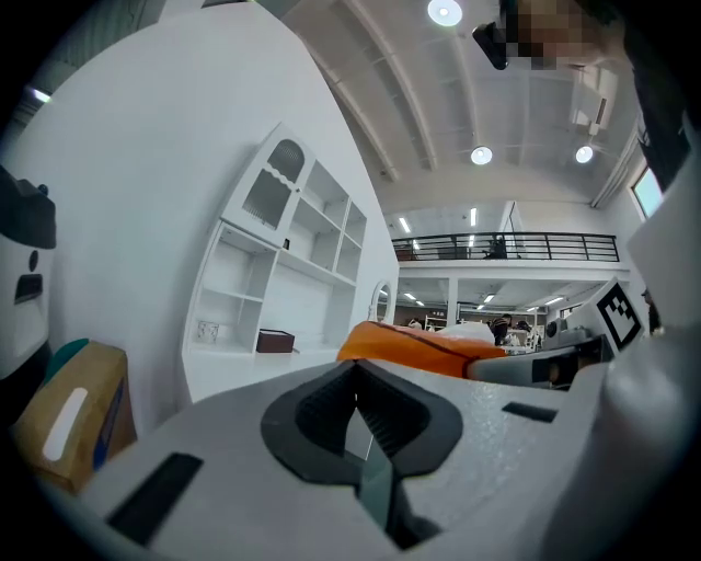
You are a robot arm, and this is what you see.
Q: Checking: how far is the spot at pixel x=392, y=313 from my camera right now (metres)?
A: 2.550
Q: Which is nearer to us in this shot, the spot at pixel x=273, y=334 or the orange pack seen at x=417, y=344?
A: orange pack seen at x=417, y=344
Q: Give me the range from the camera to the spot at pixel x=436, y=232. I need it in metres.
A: 4.902
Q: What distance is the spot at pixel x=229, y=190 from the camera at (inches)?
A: 24.7
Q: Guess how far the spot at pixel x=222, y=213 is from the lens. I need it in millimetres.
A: 509
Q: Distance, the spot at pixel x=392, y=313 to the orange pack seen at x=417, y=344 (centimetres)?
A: 253.0
